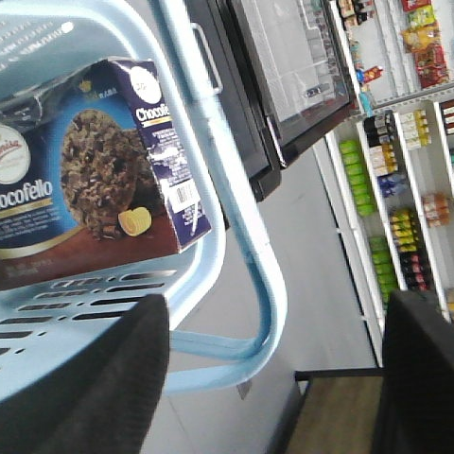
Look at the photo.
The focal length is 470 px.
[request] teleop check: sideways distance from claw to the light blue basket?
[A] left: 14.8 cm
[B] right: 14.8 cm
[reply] A
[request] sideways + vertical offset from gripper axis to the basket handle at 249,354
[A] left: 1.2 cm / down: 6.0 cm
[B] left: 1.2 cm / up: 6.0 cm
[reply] A
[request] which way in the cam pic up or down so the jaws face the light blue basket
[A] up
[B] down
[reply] B
